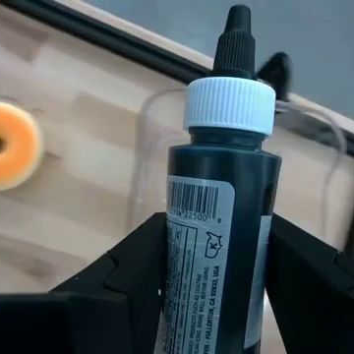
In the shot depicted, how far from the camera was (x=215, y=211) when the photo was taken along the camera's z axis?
0.08m

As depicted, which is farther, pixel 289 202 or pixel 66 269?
pixel 289 202

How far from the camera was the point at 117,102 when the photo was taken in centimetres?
34.8

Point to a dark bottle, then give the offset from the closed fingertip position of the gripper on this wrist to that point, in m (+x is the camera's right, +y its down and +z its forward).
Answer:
(219, 216), offset (-0.003, -0.008, -0.026)

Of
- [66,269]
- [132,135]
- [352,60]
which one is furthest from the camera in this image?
[352,60]

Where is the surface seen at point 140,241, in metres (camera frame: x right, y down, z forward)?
(-0.009, 0.016, 0.081)

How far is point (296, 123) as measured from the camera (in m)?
0.37

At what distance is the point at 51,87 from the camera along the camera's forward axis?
13.40 inches

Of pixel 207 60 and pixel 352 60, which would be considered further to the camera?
pixel 352 60

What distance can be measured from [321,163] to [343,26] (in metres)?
1.05

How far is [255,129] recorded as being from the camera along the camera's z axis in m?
0.09

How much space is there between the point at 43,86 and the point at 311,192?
317 millimetres

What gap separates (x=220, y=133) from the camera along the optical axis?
3.38 inches

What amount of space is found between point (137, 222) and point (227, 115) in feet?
0.87

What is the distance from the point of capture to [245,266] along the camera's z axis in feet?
0.28

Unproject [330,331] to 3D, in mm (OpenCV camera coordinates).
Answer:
(30, 30, 62)

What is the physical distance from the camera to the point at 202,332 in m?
0.09

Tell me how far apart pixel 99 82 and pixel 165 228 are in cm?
29.3
